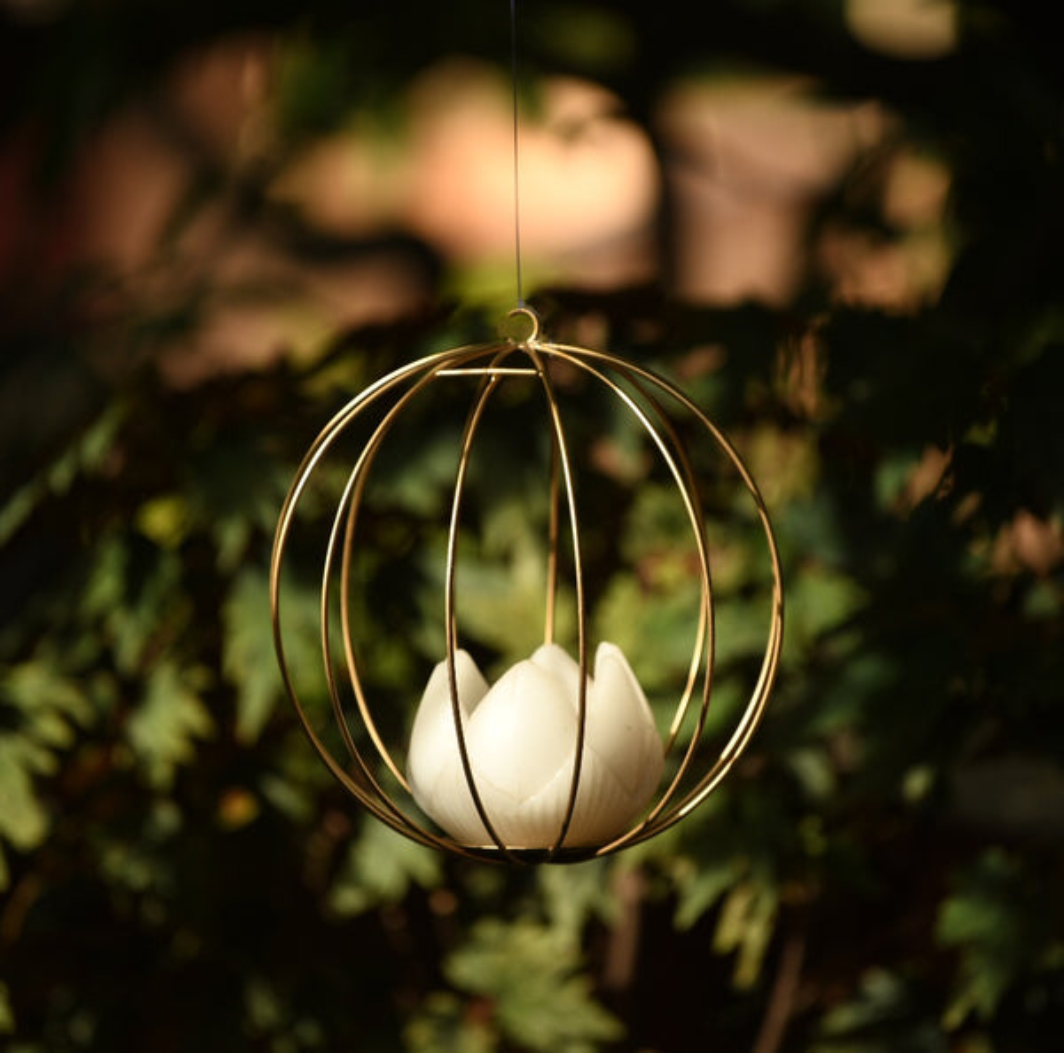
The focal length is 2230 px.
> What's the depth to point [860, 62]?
1227 millimetres
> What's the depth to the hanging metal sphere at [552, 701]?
831 millimetres
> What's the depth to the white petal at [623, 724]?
839 millimetres
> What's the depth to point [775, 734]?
1181 millimetres
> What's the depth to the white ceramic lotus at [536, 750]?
821 millimetres
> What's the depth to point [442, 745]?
840 millimetres
